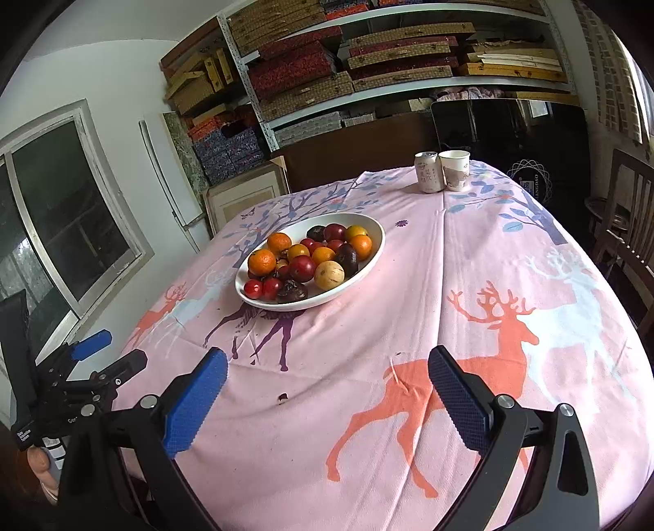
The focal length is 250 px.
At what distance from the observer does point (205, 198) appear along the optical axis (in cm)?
153.2

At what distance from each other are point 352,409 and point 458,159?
1.662ft

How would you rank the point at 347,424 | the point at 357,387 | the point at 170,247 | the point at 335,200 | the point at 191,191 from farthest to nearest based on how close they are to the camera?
the point at 191,191 → the point at 170,247 → the point at 335,200 → the point at 357,387 → the point at 347,424

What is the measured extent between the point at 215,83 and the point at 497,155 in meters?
1.717

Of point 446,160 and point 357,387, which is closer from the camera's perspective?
point 357,387

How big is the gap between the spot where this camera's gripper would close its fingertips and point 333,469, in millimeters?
121

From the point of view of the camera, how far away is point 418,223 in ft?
1.423

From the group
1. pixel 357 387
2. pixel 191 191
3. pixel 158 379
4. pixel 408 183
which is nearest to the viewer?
pixel 357 387

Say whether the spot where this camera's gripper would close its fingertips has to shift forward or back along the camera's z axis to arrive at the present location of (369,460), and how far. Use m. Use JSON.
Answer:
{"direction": "forward", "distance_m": 0.030}

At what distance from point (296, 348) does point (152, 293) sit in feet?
4.433

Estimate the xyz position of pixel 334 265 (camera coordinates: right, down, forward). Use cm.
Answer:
(0.7, -1.8, 33.6)

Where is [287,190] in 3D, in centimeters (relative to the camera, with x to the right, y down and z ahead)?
(-23.9, -50.8, 137.1)

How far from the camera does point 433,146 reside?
108.7 cm

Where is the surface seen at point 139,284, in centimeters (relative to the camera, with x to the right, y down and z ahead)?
(-107.2, 3.5, 113.3)

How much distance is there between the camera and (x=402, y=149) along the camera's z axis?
1.146m

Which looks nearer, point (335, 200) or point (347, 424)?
point (347, 424)

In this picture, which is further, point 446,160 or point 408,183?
point 408,183

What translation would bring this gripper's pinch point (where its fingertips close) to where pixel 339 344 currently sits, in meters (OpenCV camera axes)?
(0.011, 0.038, 0.151)

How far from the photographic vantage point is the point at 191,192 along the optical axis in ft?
4.933

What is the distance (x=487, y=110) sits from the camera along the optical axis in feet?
2.681

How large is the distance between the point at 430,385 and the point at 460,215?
0.333m

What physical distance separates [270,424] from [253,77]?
1499 mm

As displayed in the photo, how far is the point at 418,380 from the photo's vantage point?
20.8 cm

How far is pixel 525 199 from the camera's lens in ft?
1.171

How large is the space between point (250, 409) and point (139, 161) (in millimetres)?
1636

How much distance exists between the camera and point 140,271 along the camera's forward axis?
1146mm

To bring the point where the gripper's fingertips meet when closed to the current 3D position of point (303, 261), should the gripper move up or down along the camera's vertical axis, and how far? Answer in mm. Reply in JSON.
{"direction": "up", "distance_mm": 60}
